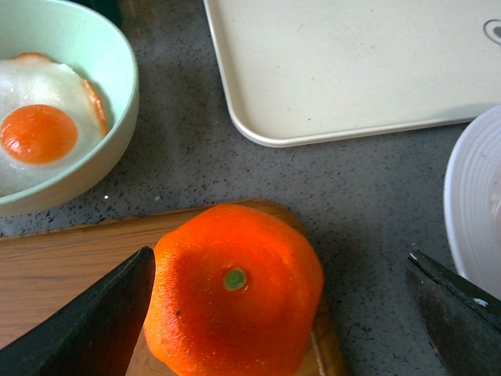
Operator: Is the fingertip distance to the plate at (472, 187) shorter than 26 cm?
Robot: yes
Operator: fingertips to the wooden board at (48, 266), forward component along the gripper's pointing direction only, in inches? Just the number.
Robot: 1.6
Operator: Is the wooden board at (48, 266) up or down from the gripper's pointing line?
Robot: down
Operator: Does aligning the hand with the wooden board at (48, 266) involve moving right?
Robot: no
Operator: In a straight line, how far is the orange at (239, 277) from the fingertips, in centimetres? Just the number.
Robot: 1.5
